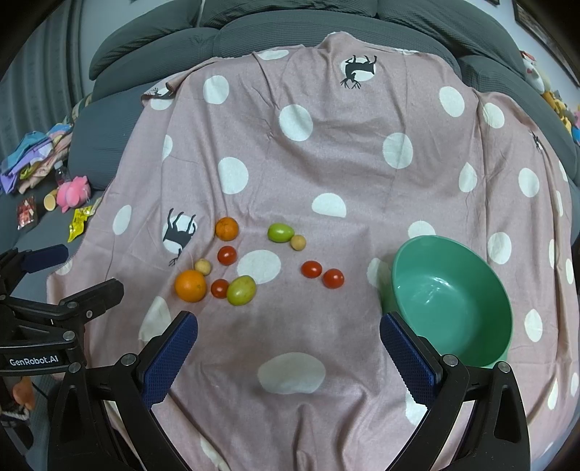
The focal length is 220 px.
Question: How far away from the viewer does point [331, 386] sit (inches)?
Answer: 7.3 in

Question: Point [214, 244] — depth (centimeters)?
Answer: 37.6 cm

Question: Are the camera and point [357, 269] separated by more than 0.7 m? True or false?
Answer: false

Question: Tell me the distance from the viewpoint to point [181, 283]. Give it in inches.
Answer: 10.8 in

